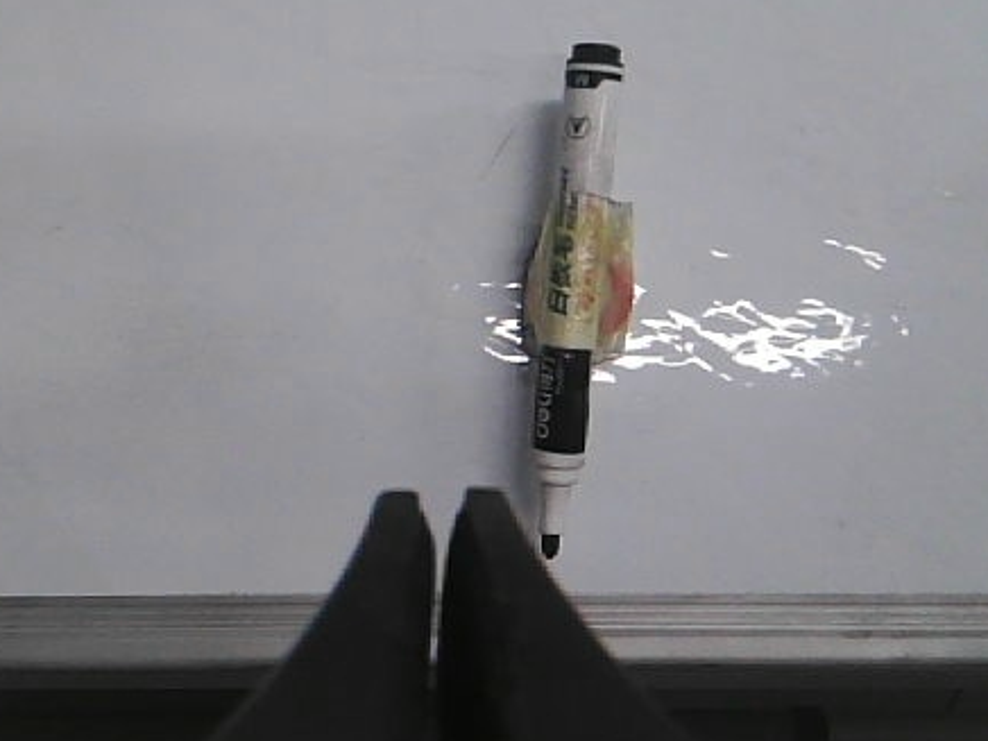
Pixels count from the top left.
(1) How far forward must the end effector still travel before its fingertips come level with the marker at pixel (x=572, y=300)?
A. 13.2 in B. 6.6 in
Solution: B
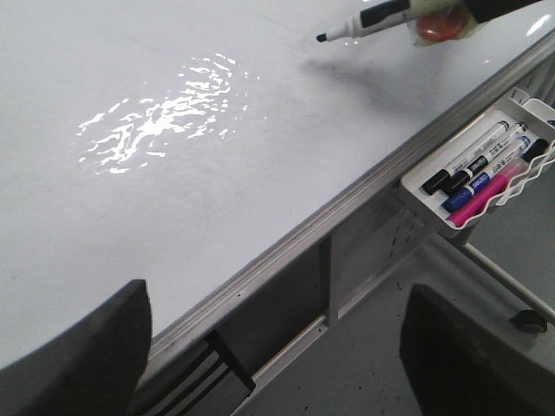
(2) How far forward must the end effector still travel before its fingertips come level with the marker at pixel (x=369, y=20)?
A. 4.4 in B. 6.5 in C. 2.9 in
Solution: B
